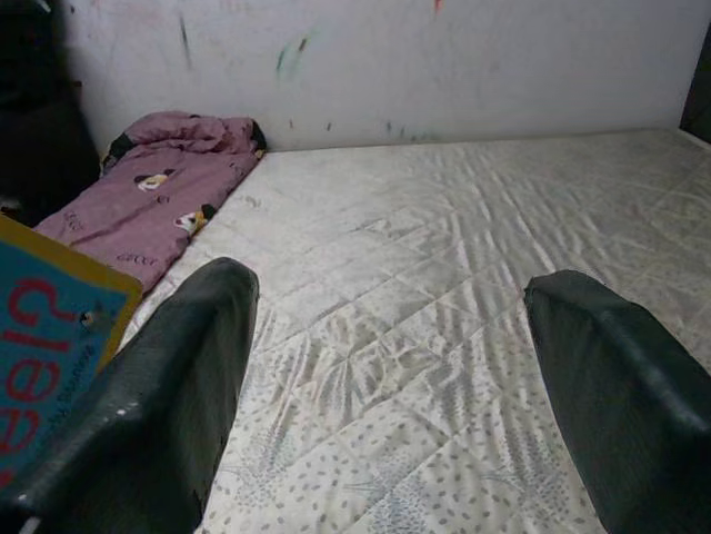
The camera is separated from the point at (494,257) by 82.8 centimeters.
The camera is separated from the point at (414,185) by 112.3 centimeters.
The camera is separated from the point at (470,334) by 66.6 centimeters.
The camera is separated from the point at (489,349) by 63.7 centimeters.
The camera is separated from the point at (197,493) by 7.0 centimeters.
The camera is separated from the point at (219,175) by 121.4 centimeters.
